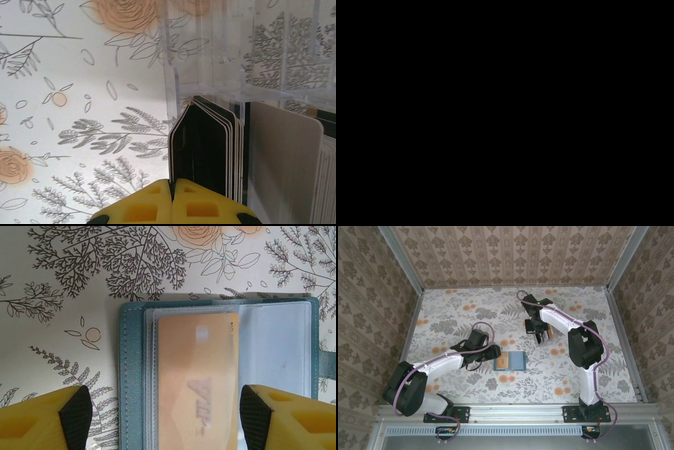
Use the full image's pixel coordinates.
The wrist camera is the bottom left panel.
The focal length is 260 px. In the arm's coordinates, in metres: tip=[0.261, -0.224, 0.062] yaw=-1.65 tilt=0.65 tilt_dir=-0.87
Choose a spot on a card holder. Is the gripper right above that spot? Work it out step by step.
Card holder: pixel (131, 368)
Spot straight below the gripper: (125, 370)
Gap right in the image ≈ 0.004 m
Gap up in the image ≈ 0.000 m
Image right, in the arm's axes = (cos(yaw), sin(yaw)) = (cos(-1.65), sin(-1.65)) = (-0.079, -0.997)
Image up, in the arm's axes = (-sin(yaw), cos(yaw)) = (0.997, -0.079)
Move = gap right × image right + gap up × image up = 0.004 × (-0.079, -0.997) + 0.000 × (0.997, -0.079) = (0.000, -0.004) m
Goal = tip + move = (0.261, -0.224) + (0.000, -0.004) = (0.261, -0.228) m
Distance to move = √(0.000² + (-0.004)²) = 0.004 m
Lined up (within 0.02 m)? 0.004 < 0.02, so yes
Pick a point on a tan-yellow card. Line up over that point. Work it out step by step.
Tan-yellow card: pixel (198, 382)
Spot straight below the gripper: (125, 370)
Gap right in the image ≈ 0.040 m
Gap up in the image ≈ -0.011 m
Image right, in the arm's axes = (cos(yaw), sin(yaw)) = (cos(-1.65), sin(-1.65)) = (-0.079, -0.997)
Image up, in the arm's axes = (-sin(yaw), cos(yaw)) = (0.997, -0.079)
Move = gap right × image right + gap up × image up = 0.040 × (-0.079, -0.997) + (-0.011) × (0.997, -0.079) = (-0.014, -0.039) m
Goal = tip + move = (0.261, -0.224) + (-0.014, -0.039) = (0.247, -0.263) m
Distance to move = √((-0.014)² + (-0.039)²) = 0.041 m
Lined up to begin with (within 0.02 m)? 0.041 ≥ 0.02, so no
